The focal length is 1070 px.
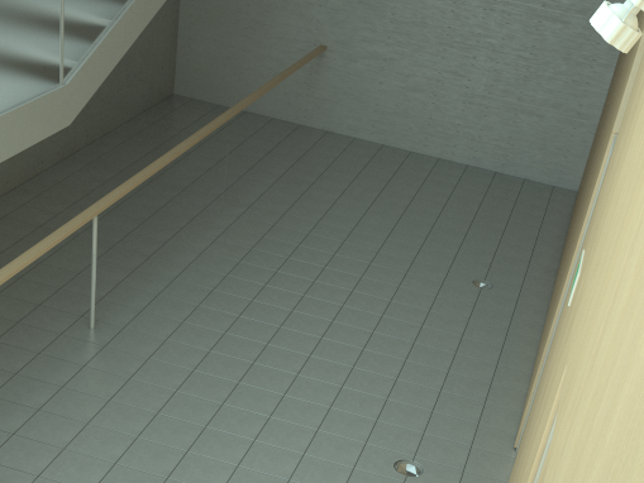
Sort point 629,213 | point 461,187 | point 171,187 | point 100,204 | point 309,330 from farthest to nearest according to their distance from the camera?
point 461,187, point 171,187, point 309,330, point 100,204, point 629,213

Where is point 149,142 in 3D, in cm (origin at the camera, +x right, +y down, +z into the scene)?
(-173, -94, 1160)

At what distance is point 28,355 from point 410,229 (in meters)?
4.40

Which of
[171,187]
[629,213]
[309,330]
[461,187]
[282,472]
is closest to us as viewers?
[629,213]

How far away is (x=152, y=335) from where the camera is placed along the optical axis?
772 centimetres

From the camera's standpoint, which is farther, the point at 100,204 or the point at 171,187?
the point at 171,187

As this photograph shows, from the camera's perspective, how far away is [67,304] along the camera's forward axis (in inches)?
314

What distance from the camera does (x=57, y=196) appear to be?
388 inches

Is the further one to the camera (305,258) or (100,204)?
(305,258)

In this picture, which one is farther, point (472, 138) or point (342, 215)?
point (472, 138)

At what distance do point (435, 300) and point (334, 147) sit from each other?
3.75 metres

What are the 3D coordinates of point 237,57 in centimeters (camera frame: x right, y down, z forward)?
(-94, -192, 1298)

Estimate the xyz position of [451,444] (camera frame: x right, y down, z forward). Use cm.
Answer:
(84, 128, 696)

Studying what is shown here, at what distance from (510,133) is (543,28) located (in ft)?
3.46

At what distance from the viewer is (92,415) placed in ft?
21.7

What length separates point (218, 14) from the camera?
1290 centimetres

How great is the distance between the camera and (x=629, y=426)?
141 cm

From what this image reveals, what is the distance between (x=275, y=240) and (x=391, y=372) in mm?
2321

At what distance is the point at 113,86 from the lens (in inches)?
456

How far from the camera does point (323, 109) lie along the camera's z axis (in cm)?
1290

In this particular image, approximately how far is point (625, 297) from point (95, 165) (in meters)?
9.08

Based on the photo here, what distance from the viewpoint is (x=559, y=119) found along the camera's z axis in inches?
482

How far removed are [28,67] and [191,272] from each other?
270cm
